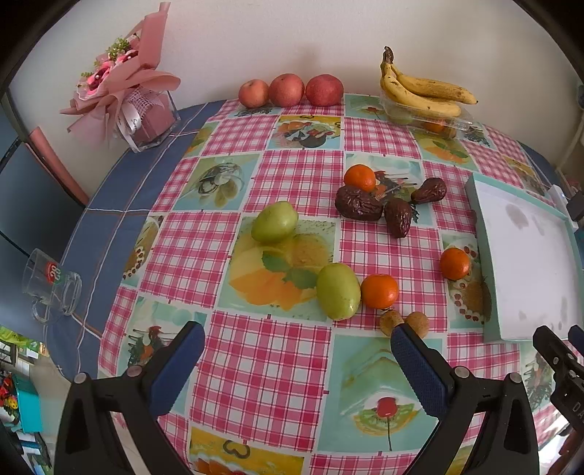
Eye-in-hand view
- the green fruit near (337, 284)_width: 38 millimeters.
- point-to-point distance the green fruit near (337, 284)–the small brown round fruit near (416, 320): 83 millimeters.
